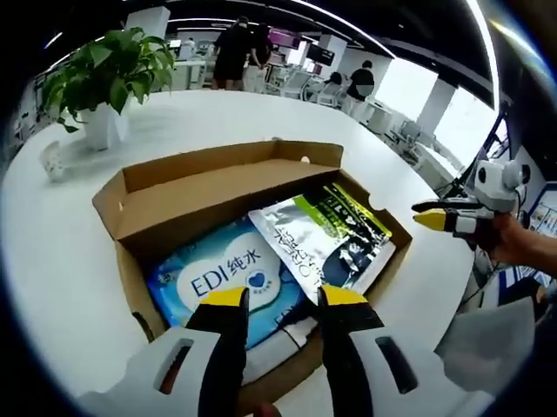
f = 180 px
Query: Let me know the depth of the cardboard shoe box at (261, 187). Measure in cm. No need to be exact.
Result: Around 19 cm
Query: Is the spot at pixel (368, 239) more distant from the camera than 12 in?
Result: No
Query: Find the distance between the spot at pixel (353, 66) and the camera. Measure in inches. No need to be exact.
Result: Around 179 in
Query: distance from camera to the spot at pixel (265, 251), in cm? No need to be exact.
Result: Around 18 cm
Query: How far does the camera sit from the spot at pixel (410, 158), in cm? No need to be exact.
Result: Around 344 cm
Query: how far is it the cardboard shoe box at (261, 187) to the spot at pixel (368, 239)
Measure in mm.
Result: Around 142 mm
